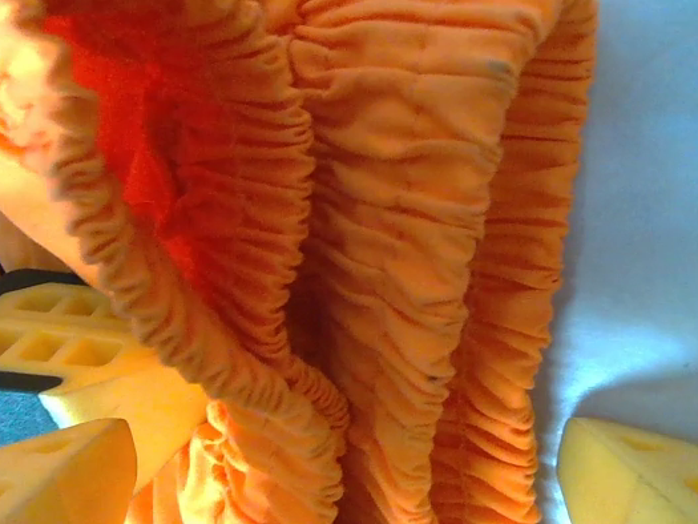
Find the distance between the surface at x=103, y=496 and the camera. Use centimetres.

Somewhere near 8.3 cm.

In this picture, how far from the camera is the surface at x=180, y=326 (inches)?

Its depth is about 3.0 in.

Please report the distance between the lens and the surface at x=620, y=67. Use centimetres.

It's roughly 7.7 cm from the lens.

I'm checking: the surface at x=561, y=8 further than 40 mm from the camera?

Yes.

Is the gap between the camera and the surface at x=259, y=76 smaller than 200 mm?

Yes.

